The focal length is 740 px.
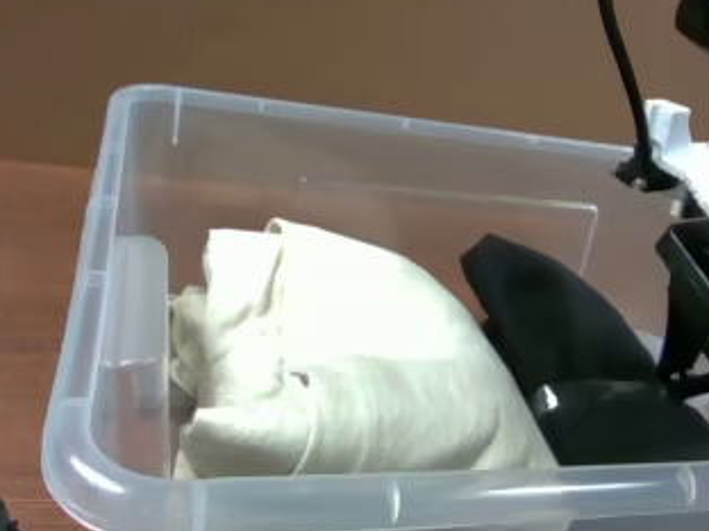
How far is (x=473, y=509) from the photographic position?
0.539 feet

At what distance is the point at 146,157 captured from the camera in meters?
0.36

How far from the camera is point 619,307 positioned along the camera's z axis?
0.50 metres

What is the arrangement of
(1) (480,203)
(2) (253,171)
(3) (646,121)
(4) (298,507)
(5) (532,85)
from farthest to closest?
(5) (532,85) → (1) (480,203) → (2) (253,171) → (3) (646,121) → (4) (298,507)

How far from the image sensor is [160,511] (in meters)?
0.15

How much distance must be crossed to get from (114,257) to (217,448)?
0.223 feet

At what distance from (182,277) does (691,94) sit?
1.580 feet

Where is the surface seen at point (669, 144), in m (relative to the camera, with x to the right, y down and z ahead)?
(0.150, -0.058, 0.346)

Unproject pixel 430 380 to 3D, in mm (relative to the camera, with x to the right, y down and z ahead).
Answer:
(30, 45, 286)

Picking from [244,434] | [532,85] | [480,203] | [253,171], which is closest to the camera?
[244,434]

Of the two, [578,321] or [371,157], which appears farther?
[371,157]

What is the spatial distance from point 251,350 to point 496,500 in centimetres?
16.7

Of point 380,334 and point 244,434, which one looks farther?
point 380,334

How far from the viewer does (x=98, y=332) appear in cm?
19.2

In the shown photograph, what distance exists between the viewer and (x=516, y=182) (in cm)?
42.8

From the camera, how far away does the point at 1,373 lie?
367 millimetres

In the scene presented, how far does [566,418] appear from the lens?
31.5 centimetres

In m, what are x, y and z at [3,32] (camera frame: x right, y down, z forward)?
(-0.245, -0.163, 0.523)

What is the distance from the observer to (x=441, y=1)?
562 mm

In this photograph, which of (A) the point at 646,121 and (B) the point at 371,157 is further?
(B) the point at 371,157

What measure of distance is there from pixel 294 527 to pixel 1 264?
36.3cm

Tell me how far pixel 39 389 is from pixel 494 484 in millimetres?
269

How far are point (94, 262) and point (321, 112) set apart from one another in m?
0.20
